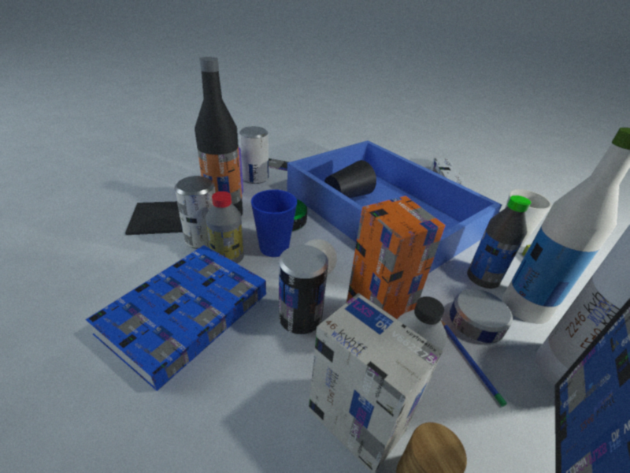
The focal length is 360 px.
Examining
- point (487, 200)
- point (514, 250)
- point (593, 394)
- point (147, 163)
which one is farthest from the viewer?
point (147, 163)

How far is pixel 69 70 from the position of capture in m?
1.569

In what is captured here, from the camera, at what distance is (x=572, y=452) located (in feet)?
0.833

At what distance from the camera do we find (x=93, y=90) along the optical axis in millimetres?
1370

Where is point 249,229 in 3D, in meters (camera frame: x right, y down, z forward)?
(-0.133, -0.014, 0.720)

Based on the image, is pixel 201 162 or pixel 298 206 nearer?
pixel 201 162

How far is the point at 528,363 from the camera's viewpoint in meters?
0.508

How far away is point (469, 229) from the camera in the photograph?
0.666m

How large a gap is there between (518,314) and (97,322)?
628 mm

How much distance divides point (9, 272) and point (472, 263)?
78.4 centimetres

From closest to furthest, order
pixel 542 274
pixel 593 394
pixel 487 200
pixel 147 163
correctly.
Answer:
pixel 593 394 → pixel 542 274 → pixel 487 200 → pixel 147 163

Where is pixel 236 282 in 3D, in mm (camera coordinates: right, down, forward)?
(-122, 72, 554)

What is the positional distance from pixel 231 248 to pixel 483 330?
414mm

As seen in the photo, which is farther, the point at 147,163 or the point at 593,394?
the point at 147,163

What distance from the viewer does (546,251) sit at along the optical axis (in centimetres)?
50.7

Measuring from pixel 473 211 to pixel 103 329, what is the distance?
70.4cm

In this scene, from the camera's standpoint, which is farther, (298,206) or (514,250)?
(298,206)

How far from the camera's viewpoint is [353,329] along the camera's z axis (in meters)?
0.338

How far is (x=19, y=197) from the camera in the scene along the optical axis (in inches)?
29.90

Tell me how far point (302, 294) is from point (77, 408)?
295mm

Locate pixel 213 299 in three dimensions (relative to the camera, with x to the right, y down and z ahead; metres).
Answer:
(-0.150, 0.093, 0.523)

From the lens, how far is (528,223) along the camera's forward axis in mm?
682

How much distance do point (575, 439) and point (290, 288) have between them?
0.314 m
